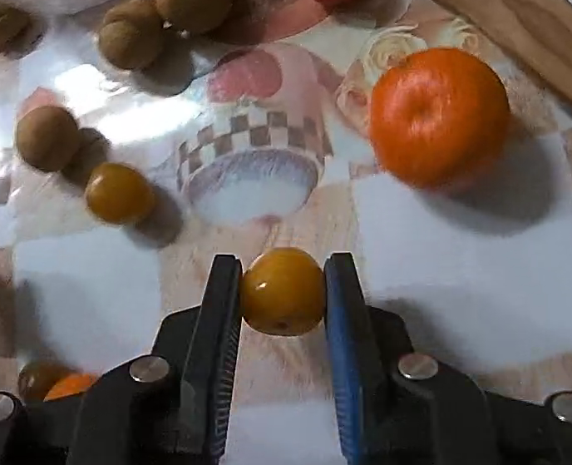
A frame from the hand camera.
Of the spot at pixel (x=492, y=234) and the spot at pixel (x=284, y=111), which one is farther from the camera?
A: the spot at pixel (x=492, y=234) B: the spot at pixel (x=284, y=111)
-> B
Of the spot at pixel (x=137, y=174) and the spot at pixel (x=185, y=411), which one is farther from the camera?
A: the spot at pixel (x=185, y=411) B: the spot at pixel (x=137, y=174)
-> B
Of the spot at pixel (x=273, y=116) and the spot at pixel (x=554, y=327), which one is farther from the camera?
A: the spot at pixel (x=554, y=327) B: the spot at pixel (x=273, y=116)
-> B
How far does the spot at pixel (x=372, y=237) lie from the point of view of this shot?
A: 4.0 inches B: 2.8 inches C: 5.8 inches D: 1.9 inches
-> C
